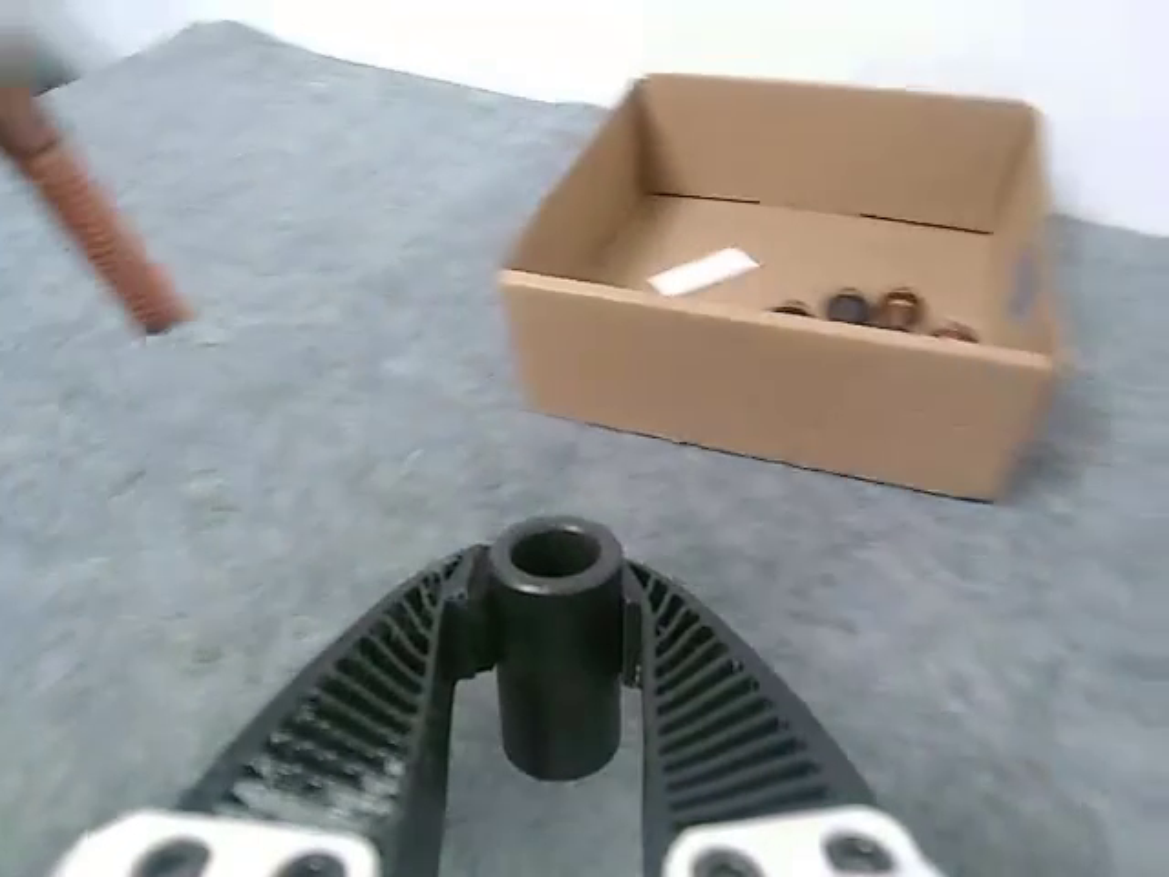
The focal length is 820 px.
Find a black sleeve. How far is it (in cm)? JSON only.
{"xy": [558, 660], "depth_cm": 12.3}
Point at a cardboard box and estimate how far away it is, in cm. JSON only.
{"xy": [768, 391], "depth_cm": 29.6}
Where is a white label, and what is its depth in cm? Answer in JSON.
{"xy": [704, 273], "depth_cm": 40.7}
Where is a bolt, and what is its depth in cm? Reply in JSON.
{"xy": [83, 205], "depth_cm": 11.5}
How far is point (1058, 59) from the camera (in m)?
0.396
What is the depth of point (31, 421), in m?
0.360
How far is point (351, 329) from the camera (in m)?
0.392
